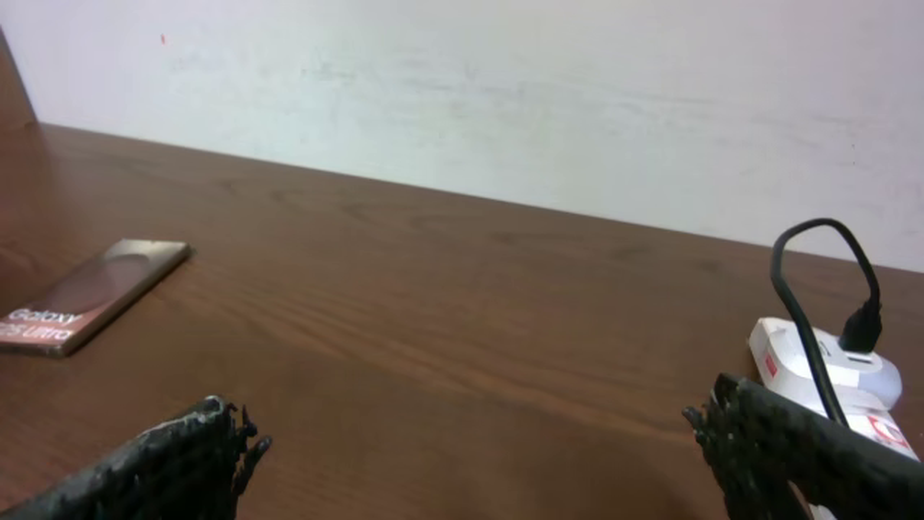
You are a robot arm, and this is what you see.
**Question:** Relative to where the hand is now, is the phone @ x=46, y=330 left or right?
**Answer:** left

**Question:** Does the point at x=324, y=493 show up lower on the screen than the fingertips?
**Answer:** yes

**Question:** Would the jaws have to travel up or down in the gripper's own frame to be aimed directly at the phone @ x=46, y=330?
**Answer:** down

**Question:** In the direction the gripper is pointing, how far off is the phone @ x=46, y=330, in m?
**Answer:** 0.22 m

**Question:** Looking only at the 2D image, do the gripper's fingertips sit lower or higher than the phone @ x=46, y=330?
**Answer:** lower

